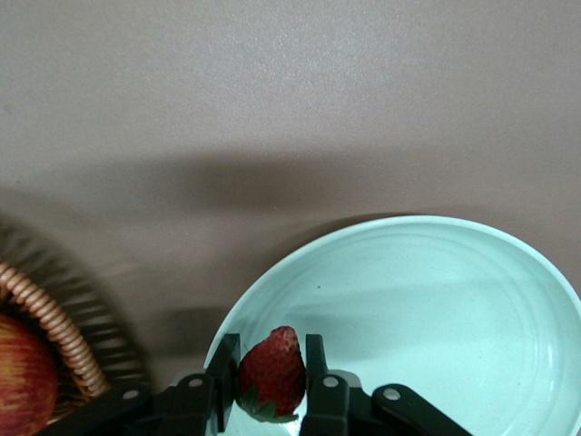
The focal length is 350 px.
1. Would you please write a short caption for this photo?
Robot gripper holding a strawberry
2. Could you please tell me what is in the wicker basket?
An apple
3. Depth check: which is nearer the camera, pixel 286,351 or pixel 153,227?
Pixel 286,351
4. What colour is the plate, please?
The plate is a pale mint green.
5. Estimate the distance between the camera and the basket at 50,313.
About 14.2 cm
